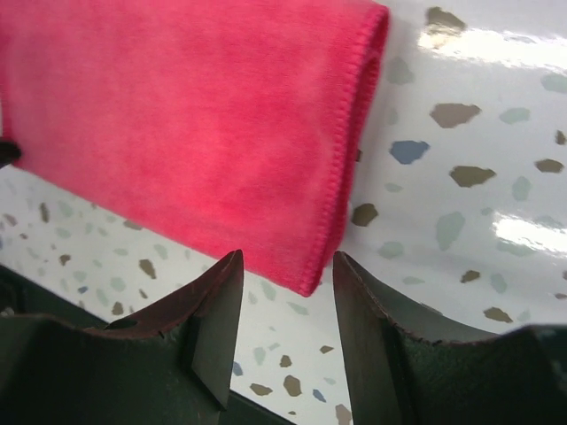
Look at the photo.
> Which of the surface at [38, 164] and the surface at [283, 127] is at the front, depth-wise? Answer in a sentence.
Between the surface at [38, 164] and the surface at [283, 127], the one closer to the camera is the surface at [283, 127].
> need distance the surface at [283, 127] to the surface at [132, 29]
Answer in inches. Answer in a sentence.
distance from the surface at [283, 127] to the surface at [132, 29] is roughly 4.5 inches
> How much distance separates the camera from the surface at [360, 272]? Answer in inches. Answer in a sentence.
The surface at [360, 272] appears at a camera distance of 4.6 inches.
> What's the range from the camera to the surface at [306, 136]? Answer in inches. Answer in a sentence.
The camera sees the surface at [306, 136] at a depth of 6.8 inches.
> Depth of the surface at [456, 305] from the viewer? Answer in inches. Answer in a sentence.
The z-distance from the camera to the surface at [456, 305] is 7.5 inches.
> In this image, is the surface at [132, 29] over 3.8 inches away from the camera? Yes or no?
Yes.
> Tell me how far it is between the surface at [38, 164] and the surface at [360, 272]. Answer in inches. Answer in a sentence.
Going straight from the surface at [38, 164] to the surface at [360, 272] covers 11.4 inches.
